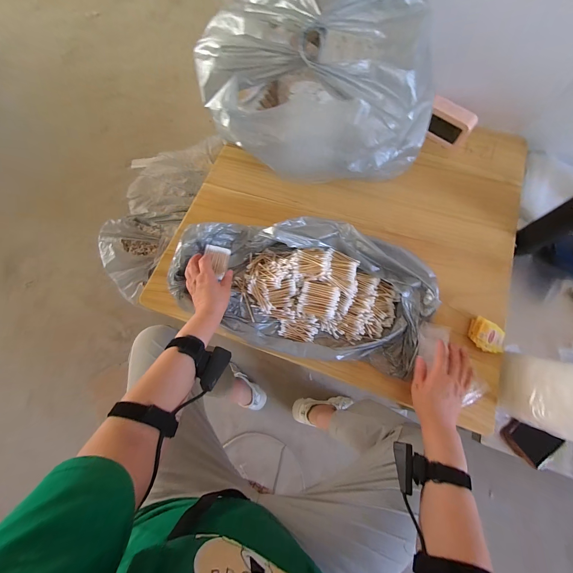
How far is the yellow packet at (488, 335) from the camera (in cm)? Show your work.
Edge pixels: (467, 334), (504, 334)
Real size ≈ 7.9 cm
Size in pixels = 504 − 467 = 37 px
Focal length ≈ 260 px
Depth = focal length × real size ÷ size in pixels = 260 × 7.9 ÷ 37 = 55.5 cm
